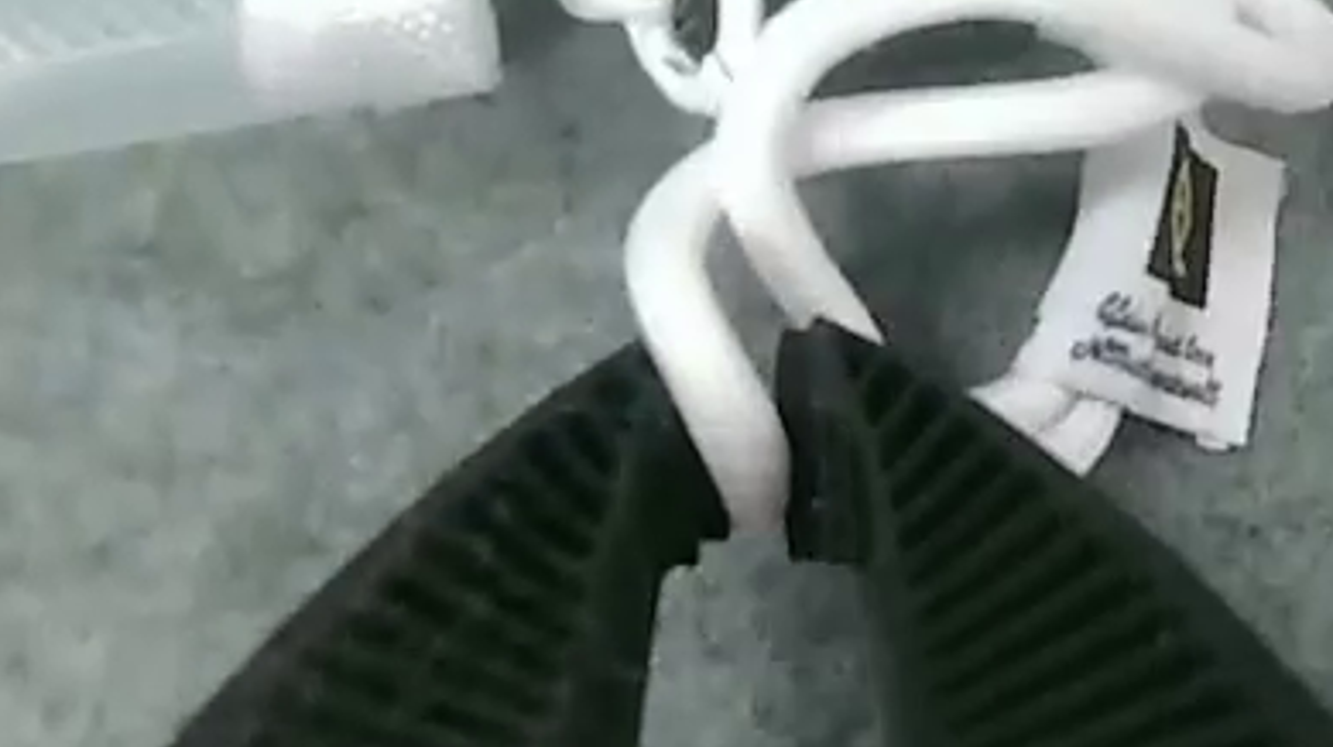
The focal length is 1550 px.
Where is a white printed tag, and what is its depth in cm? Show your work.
Location: (1156, 303)
Edges: (1129, 408), (1223, 143)
Apparent size = √((1223 - 1129)² + (408 - 143)²) = 281 px
Actual size ≈ 2.5 cm
Depth = focal length · actual size / apparent size = 1550 · 2.5 / 281 = 13.8 cm
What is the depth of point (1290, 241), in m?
0.144
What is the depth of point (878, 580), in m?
0.102
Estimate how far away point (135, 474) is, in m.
0.129
